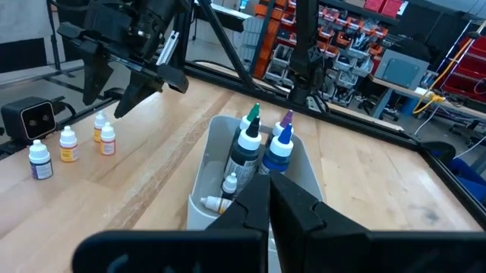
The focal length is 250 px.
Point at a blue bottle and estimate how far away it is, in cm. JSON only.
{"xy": [276, 160], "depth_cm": 30.4}
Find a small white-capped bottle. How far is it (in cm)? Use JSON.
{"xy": [108, 146], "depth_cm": 33.8}
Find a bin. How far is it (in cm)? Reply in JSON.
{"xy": [223, 124], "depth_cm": 36.6}
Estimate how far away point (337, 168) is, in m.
0.479
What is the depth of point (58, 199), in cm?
26.7
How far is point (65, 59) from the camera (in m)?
2.335
